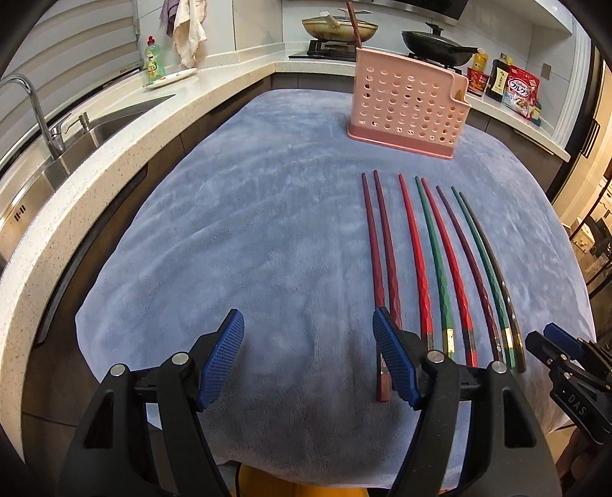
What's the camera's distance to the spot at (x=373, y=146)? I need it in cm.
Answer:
32.2 cm
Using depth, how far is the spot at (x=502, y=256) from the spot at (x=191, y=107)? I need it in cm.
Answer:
52.1 cm
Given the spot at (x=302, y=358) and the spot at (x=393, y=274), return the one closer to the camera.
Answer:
the spot at (x=302, y=358)
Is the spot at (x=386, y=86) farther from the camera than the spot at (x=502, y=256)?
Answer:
yes
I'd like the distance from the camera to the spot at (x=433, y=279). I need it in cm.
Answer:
18.9 cm
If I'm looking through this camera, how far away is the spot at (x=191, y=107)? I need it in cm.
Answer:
32.8 cm
